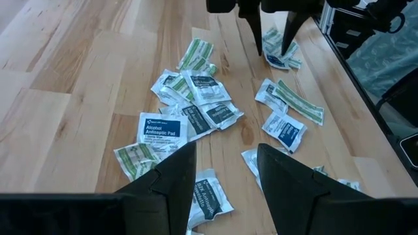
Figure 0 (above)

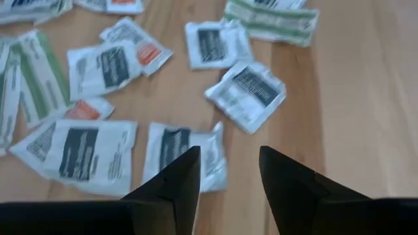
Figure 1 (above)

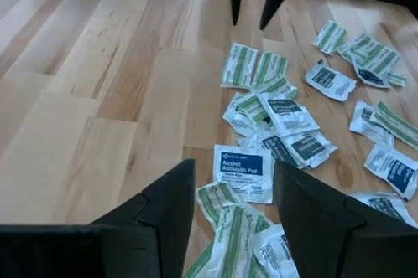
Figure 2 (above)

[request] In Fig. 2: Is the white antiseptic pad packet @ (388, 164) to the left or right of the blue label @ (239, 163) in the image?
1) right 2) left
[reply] 1) right
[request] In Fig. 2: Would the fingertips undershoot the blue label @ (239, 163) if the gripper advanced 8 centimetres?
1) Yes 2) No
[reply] 1) Yes
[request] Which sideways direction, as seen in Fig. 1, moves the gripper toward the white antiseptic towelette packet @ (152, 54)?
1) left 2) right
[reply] 1) left
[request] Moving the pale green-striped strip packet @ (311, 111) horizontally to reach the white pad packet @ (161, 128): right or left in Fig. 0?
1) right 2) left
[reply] 2) left
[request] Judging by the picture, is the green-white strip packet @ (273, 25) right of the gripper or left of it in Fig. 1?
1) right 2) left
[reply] 1) right
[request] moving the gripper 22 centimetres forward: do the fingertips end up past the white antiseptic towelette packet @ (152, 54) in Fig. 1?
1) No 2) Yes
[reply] 2) Yes
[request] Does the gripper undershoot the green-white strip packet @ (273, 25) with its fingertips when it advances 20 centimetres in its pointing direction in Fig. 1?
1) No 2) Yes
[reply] 1) No
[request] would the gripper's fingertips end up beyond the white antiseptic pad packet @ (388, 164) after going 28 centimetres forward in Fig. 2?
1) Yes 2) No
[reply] 1) Yes
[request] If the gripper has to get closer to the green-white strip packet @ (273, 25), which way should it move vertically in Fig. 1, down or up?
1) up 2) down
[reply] 1) up
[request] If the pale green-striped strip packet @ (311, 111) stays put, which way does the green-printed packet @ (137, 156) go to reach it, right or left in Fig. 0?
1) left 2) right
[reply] 2) right
